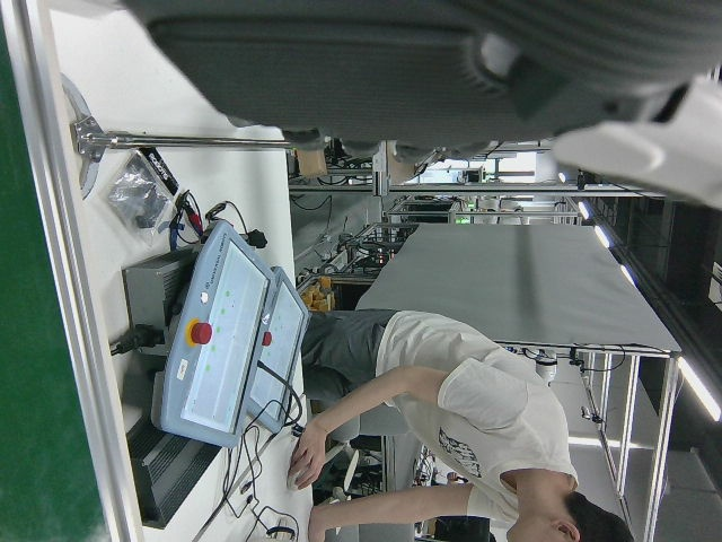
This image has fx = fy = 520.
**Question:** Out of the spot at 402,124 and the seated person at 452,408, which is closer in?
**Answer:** The spot at 402,124.

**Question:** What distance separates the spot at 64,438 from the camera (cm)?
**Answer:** 25.6 cm.

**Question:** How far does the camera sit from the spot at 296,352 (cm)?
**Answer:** 113.4 cm.

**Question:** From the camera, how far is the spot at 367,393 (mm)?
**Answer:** 1211 mm.

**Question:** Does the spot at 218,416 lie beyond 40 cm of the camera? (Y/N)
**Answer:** Y.

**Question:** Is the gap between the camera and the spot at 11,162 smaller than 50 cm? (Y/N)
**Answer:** Y.

